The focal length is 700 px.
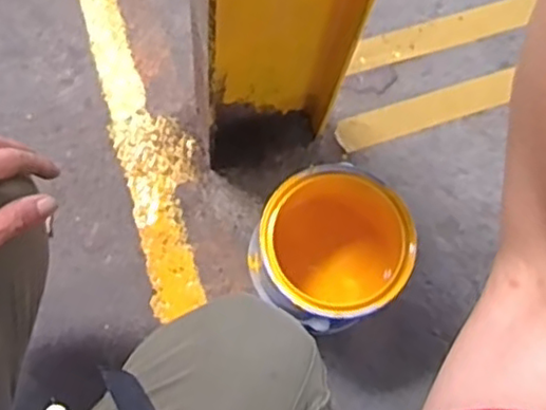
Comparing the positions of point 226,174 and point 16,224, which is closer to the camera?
point 16,224

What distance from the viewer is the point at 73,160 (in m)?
0.909

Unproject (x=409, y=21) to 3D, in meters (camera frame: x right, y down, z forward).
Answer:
(0.195, -0.262, 1.010)

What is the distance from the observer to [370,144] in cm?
95.0

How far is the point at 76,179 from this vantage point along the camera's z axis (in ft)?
2.964

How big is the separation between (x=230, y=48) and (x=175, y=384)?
1.194ft

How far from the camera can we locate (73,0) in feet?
3.191

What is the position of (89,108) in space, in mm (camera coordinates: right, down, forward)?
(-246, -129, 930)

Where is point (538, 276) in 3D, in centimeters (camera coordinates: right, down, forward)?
(10.5, 2.8, 28.3)

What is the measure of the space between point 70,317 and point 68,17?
16.30 inches

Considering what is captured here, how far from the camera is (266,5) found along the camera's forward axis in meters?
0.707

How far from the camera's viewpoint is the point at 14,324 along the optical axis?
0.545m

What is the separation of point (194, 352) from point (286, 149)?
1.411ft

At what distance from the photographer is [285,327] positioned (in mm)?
583

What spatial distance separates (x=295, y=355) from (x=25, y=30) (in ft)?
2.116

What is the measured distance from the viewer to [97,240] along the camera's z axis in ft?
2.923

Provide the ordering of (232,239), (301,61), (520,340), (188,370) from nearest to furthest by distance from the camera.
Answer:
(520,340) → (188,370) → (301,61) → (232,239)

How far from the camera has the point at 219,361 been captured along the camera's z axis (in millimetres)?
542

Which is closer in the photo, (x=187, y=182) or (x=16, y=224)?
(x=16, y=224)

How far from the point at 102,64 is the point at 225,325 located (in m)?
0.520

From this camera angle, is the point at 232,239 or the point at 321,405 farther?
the point at 232,239

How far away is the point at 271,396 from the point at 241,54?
1.211 feet

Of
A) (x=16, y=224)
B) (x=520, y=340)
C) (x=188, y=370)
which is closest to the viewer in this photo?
(x=520, y=340)
